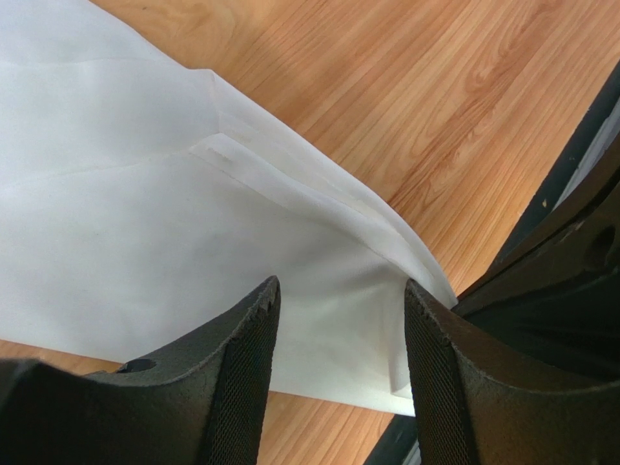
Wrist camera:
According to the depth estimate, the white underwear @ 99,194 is 131mm from the camera.
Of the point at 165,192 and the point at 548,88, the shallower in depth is the point at 165,192.
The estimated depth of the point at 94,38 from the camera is 133mm.
